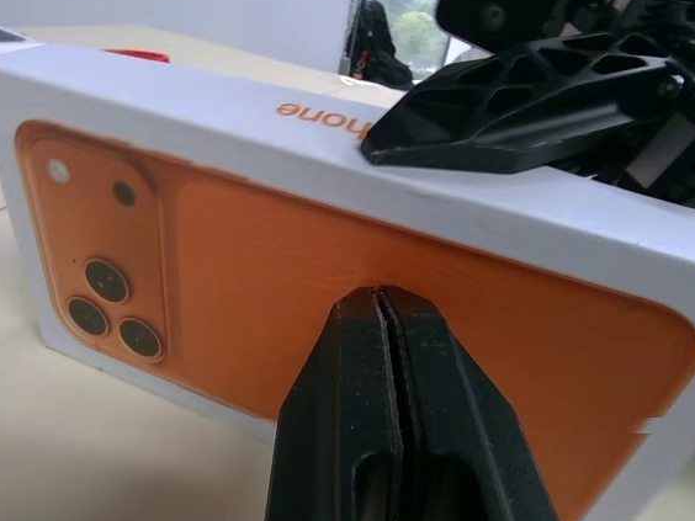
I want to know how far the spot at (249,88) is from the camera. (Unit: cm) around 12 cm
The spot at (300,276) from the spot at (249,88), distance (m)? around 0.05 m
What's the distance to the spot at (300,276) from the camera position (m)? around 0.11 m
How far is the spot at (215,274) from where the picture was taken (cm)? around 12 cm
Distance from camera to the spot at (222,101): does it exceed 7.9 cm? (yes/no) yes
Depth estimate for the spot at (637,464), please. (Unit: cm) around 11 cm
